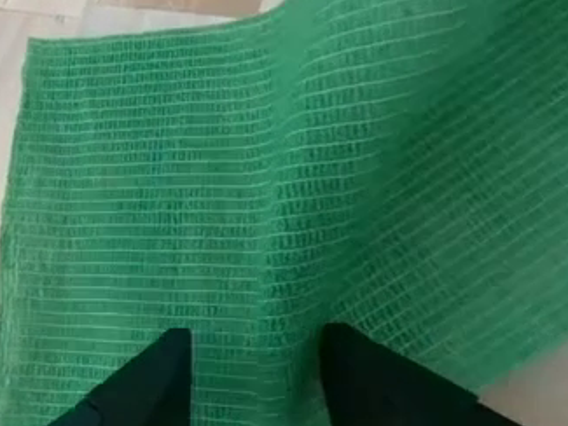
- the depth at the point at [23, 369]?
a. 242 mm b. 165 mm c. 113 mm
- c. 113 mm
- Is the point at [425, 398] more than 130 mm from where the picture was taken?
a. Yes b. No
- b. No
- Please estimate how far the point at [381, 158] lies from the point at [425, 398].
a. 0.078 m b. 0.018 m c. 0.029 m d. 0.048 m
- d. 0.048 m
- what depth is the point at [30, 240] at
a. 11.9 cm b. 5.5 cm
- a. 11.9 cm
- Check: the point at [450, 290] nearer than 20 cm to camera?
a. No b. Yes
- b. Yes
